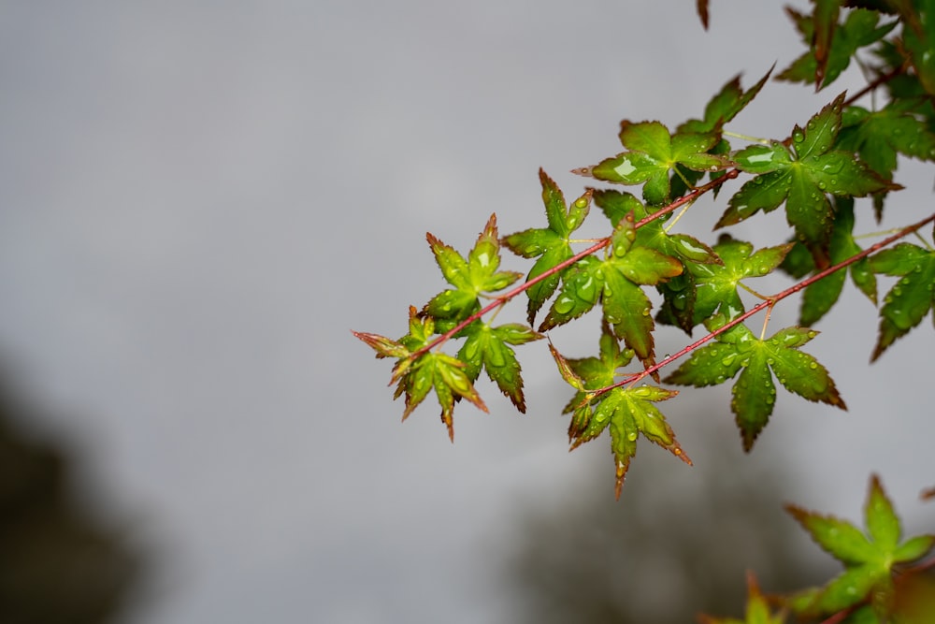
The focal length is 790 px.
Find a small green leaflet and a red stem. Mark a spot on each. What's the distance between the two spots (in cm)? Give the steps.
Small green leaflet: at (757, 373), depth ~ 20.0 cm
Red stem: at (569, 262), depth ~ 18.7 cm
Gap in the image plane ~ 5.6 cm
Depth gap = 20.0 - 18.7 = 1.3 cm
Straight-line distance = sqrt(gap in the image plane**2 + depth gap**2) = sqrt(5.6**2 + 1.3**2) = 5.7 cm
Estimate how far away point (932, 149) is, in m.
0.193
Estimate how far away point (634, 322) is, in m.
0.188
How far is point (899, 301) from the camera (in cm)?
19.6
